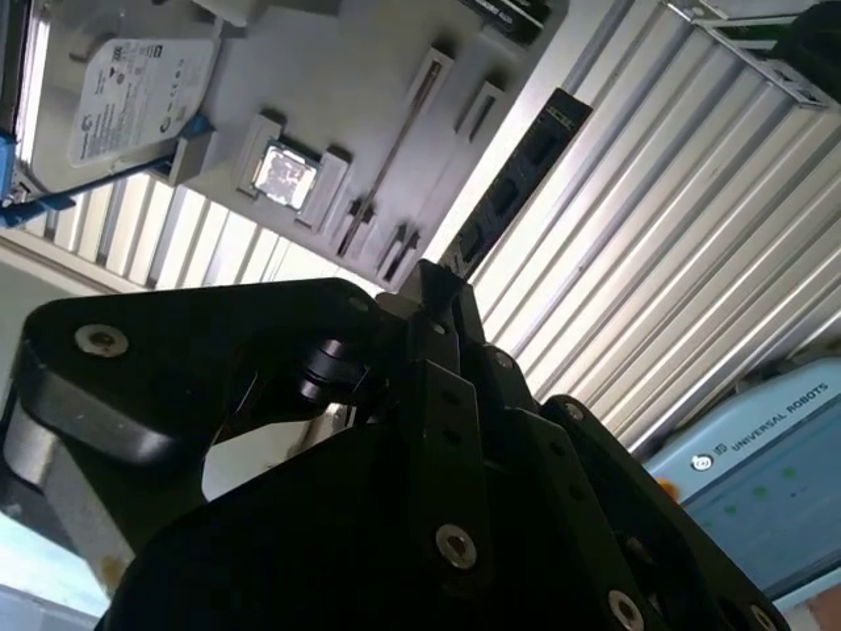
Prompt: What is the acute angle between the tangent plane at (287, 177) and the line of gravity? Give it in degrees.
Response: Approximately 87 deg

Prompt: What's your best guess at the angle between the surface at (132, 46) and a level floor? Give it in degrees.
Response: Approximately 85 deg

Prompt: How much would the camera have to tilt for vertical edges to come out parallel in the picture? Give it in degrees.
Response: Approximately 61 deg

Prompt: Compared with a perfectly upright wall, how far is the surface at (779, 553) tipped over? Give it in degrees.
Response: Approximately 89 deg

